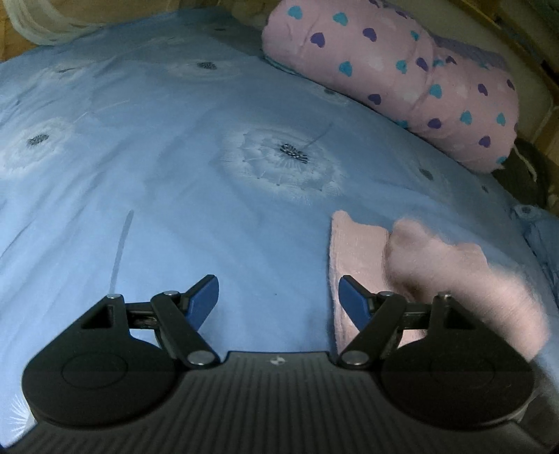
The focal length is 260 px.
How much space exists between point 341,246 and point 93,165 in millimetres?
303

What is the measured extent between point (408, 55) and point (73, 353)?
2.665 ft

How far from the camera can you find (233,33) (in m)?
0.932

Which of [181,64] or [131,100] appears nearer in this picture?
[131,100]

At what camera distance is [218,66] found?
0.578m

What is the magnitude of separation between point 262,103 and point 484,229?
56.7 centimetres

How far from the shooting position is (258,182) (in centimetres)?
31.5

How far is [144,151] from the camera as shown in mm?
291

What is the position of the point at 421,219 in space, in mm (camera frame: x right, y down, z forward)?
(227, 0, 374)

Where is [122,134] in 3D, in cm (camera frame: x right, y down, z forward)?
(-21.8, -11.8, 30.1)

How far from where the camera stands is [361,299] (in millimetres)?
112

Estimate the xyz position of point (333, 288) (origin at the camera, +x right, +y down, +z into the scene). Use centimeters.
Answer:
(5.0, 6.4, 23.3)

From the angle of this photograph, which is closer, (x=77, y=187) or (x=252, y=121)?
(x=77, y=187)

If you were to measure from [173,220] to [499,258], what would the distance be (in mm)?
575

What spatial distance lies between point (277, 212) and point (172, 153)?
0.505 feet

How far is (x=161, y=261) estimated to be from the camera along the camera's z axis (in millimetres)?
208

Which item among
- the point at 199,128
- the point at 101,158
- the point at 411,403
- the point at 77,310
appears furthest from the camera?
the point at 199,128

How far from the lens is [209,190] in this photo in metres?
0.281

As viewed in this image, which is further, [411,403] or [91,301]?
[91,301]

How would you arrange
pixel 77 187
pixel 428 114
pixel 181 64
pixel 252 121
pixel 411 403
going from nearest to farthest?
pixel 411 403 → pixel 77 187 → pixel 252 121 → pixel 181 64 → pixel 428 114

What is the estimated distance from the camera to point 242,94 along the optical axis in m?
0.484

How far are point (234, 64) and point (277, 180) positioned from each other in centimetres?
49.5

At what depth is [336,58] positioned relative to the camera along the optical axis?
1.969ft
